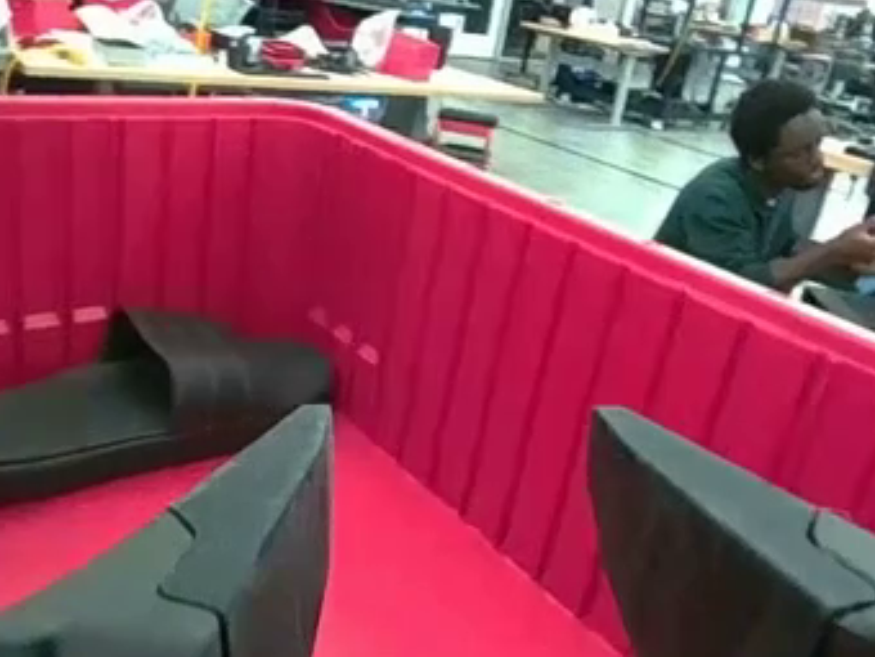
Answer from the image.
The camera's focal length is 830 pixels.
Q: What's the distance from my viewpoint to the black slide at 184,392 (inches)?
A: 20.0
Q: Relative to my fingertips, how far to the side is the black slide at 184,392 (inches)? Positive means right.
A: -5.2
